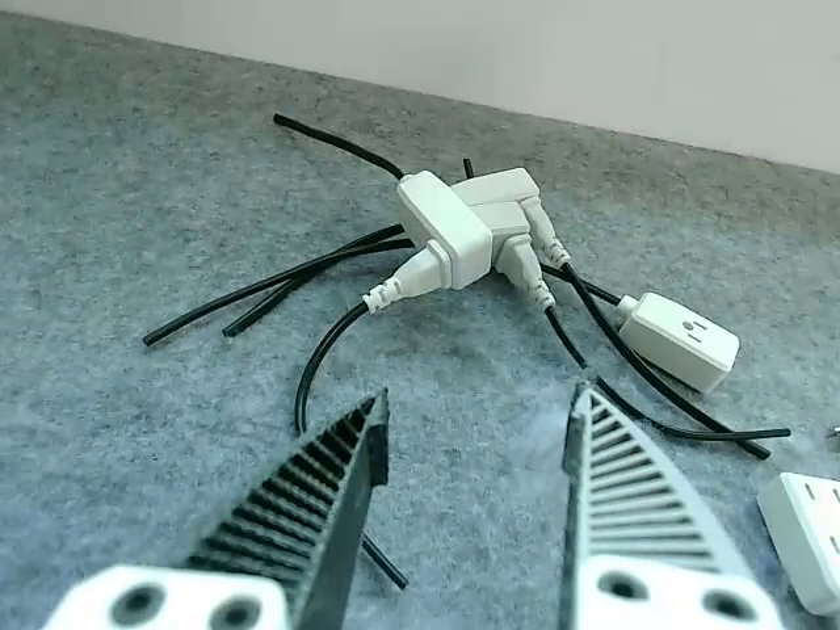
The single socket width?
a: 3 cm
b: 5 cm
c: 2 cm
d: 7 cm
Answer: a
